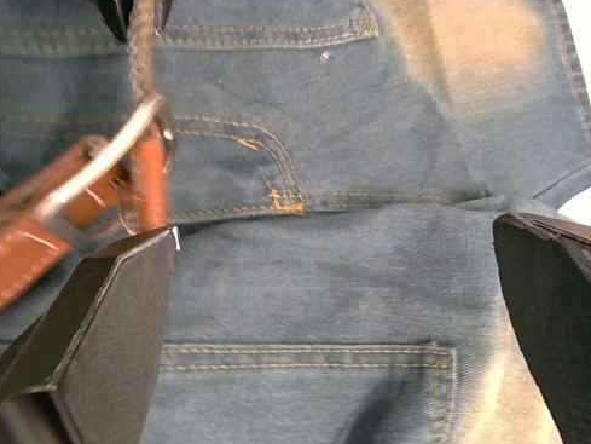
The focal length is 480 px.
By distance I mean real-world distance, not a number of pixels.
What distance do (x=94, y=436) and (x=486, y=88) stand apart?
33.1cm

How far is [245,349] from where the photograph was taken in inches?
7.80

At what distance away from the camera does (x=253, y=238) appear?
20.5 centimetres

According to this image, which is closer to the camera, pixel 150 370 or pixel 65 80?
pixel 150 370

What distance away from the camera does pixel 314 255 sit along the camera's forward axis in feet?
0.71

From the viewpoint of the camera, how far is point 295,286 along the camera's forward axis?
0.690ft

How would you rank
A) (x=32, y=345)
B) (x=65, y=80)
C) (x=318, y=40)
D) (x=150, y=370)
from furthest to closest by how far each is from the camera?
(x=318, y=40)
(x=65, y=80)
(x=150, y=370)
(x=32, y=345)

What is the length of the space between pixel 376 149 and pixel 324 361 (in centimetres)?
11.4

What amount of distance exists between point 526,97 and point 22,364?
0.37 meters

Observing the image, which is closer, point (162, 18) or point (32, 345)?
point (32, 345)

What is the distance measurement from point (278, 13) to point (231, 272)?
13.3 centimetres

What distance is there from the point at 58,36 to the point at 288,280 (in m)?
0.13

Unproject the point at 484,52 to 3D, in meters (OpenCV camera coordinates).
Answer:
(0.135, -0.121, 0.334)

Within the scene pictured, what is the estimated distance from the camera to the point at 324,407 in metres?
0.21

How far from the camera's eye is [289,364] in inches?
8.06

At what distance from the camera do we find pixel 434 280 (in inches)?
8.96

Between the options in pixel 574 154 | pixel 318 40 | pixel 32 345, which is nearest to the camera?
pixel 32 345

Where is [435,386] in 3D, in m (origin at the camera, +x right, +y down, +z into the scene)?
(0.065, 0.076, 0.218)

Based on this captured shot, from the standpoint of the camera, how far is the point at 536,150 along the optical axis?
13.51 inches

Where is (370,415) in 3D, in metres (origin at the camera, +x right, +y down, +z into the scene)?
(0.033, 0.086, 0.211)

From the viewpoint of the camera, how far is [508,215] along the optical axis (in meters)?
0.10

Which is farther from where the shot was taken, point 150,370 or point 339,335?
point 339,335

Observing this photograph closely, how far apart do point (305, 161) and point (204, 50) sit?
67 mm
